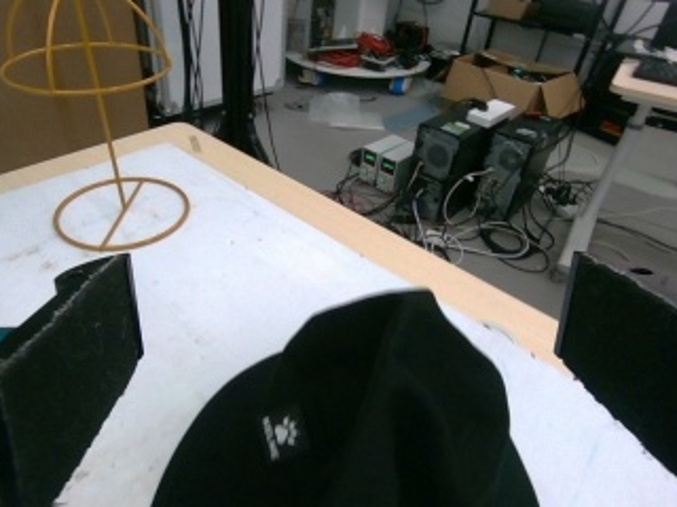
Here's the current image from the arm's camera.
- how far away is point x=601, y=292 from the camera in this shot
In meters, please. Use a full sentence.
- Point x=601, y=292 appears at a camera distance of 0.085m.
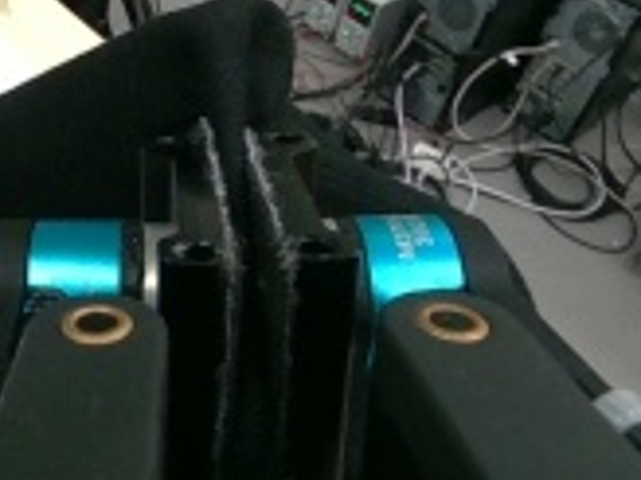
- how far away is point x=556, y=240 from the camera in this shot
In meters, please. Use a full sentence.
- Point x=556, y=240 appears at a camera distance of 1.692m.
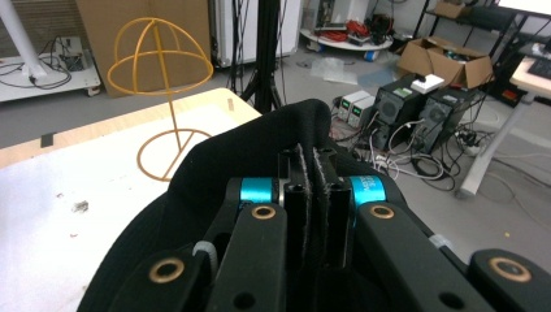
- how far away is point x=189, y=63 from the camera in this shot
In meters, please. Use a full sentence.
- Point x=189, y=63 appears at a camera distance of 2.045m.
